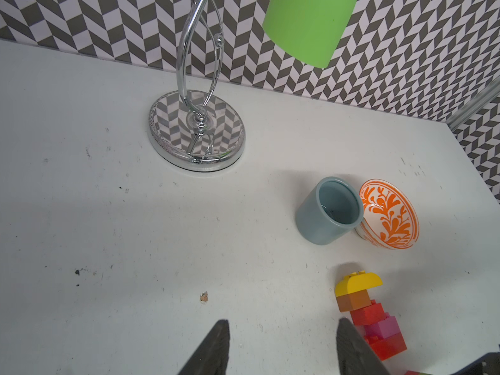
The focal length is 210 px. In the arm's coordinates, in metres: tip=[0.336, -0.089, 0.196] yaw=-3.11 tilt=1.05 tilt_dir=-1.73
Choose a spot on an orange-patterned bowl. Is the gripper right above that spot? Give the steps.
Orange-patterned bowl: at (389, 213)
Spot straight below the gripper: (221, 336)
Gap right in the image ~ 0.271 m
Gap up in the image ~ 0.181 m
Image right, in the arm's axes = (cos(yaw), sin(yaw)) = (cos(-3.11), sin(-3.11)) = (-1.000, -0.032)
Image up, in the arm's axes = (-sin(yaw), cos(yaw)) = (0.032, -1.000)
Move = gap right * image right + gap up * image up = 0.271 * (-1.000, -0.032) + 0.181 * (0.032, -1.000) = (-0.265, -0.190) m
Goal = tip + move = (0.336, -0.089) + (-0.265, -0.190) = (0.071, -0.279) m
Distance to move = sqrt((-0.265)**2 + (-0.190)**2) = 0.326 m
Lined up (within 0.02 m)? 0.326 >= 0.02, so no
